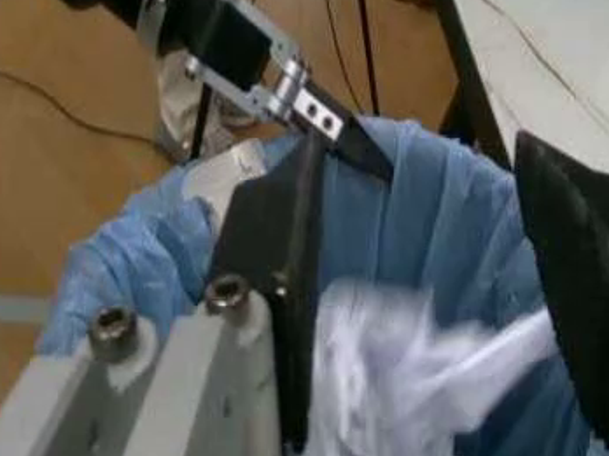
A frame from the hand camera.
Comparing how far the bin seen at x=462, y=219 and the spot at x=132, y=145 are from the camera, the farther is the spot at x=132, y=145.
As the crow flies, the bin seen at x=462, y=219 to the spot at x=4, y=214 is 1.24 meters.
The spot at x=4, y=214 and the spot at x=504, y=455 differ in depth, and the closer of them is the spot at x=504, y=455.
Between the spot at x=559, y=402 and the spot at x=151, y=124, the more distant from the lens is the spot at x=151, y=124.
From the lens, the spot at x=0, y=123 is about 1.47 meters away.
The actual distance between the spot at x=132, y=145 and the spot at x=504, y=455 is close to 1.31 meters.
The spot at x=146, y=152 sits 1.48 meters from the camera.
